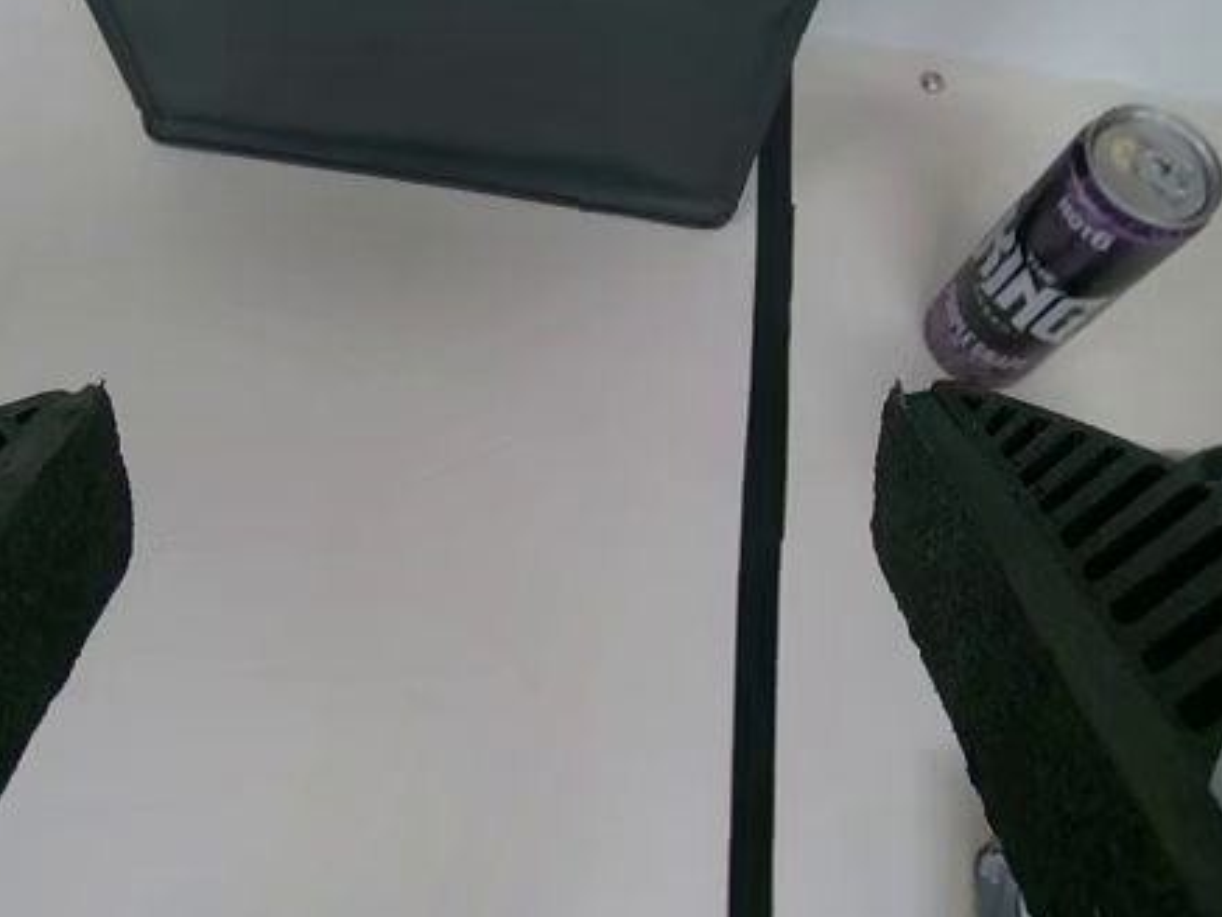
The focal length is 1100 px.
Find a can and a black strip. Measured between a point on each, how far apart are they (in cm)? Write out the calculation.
Can: at (1133, 185), depth ≈ 40.3 cm
Black strip: at (767, 395), depth ≈ 51.5 cm
Gap across the image ≈ 14.3 cm
Depth gap = 51.5 − 40.3 = 11.2 cm
Total distance = √(gap across the image² + depth gap²) = √(14.3² + 11.2²) = 18.2 cm
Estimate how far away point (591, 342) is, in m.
0.516
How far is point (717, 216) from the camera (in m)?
0.540
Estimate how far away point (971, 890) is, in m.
0.435
